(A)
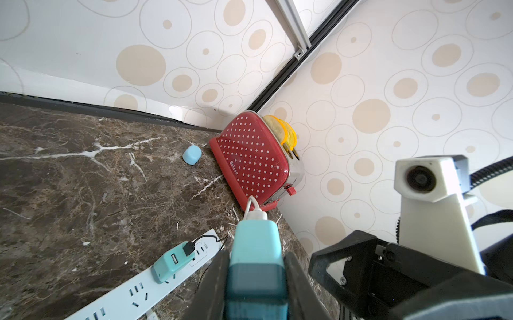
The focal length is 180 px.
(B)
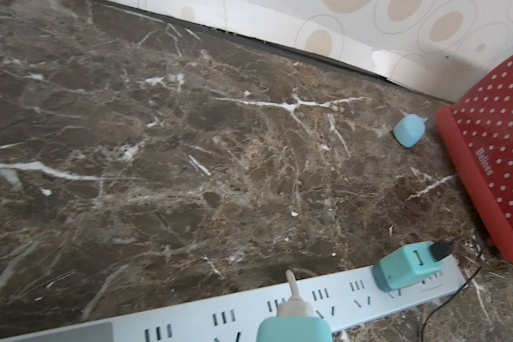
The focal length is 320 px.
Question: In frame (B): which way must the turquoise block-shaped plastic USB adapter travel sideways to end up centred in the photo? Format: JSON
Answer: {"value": "left"}

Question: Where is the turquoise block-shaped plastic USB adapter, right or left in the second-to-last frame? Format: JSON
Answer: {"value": "left"}

